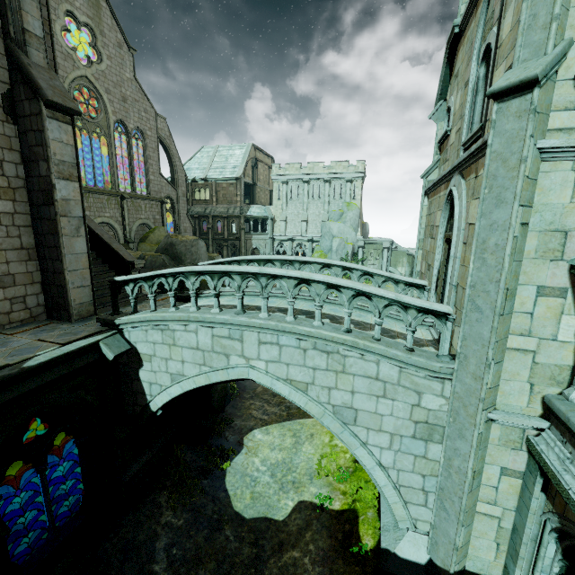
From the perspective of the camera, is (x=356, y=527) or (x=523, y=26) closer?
(x=523, y=26)

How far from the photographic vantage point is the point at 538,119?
4359mm

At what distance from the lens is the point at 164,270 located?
7.57 meters

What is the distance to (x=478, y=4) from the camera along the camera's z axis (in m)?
7.55

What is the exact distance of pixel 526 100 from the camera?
4.24 m

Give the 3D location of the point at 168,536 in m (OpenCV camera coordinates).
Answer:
(-3.44, 7.19, 8.30)

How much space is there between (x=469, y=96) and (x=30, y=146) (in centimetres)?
1193

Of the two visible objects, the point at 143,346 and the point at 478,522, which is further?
the point at 143,346

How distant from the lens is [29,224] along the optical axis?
8.33 meters

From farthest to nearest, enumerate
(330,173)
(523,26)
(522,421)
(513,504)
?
(330,173) → (513,504) → (522,421) → (523,26)

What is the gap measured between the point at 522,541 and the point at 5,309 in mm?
13218

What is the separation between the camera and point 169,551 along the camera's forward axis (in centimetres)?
797

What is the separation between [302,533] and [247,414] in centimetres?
604

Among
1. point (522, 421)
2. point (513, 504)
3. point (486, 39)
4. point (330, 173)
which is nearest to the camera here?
point (522, 421)

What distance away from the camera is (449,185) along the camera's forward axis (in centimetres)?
788

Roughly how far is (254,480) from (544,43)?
13.4m

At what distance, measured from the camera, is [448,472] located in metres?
5.82

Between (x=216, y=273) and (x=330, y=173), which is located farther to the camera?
(x=330, y=173)

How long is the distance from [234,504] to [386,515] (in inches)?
201

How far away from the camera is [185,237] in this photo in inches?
651

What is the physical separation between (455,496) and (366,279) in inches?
1509

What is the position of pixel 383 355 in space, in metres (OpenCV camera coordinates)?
(2.03, 1.44, 6.11)

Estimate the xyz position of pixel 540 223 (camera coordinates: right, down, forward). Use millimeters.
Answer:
(4199, -1067, 4773)
